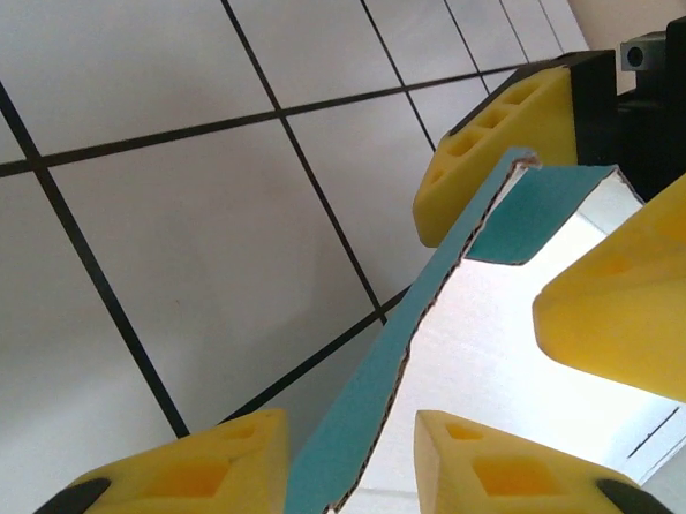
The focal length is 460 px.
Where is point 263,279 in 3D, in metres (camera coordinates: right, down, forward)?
(-0.031, 0.009, 0.176)

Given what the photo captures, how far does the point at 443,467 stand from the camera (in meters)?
0.07

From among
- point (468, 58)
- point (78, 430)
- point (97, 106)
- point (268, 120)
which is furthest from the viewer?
point (468, 58)

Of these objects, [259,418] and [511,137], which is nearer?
[259,418]

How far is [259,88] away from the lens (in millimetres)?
201

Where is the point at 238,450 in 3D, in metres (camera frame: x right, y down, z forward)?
(-0.017, 0.031, 0.072)

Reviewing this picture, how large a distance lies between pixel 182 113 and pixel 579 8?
57.5 centimetres

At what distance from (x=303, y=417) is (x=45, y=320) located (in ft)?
0.30

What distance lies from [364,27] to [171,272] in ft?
0.62

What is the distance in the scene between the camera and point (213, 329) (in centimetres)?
15.8

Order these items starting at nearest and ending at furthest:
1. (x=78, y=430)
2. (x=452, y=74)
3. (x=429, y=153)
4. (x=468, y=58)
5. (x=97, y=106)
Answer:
(x=78, y=430)
(x=97, y=106)
(x=429, y=153)
(x=452, y=74)
(x=468, y=58)

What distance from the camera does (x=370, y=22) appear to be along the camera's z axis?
0.27 metres

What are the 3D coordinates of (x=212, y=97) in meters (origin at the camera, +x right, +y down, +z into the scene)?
(-0.053, -0.064, 0.184)

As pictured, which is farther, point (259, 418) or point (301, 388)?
point (301, 388)

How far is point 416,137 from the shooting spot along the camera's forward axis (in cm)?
26.5

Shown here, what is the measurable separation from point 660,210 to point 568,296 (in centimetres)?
2.3

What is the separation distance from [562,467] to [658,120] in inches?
4.85

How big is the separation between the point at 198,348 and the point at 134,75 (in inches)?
3.99

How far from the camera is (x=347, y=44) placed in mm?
249

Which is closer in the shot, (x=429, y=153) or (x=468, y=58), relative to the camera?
(x=429, y=153)

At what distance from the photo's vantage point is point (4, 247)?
0.415 feet

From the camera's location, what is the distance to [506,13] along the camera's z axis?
40.5 cm

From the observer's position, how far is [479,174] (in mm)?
139
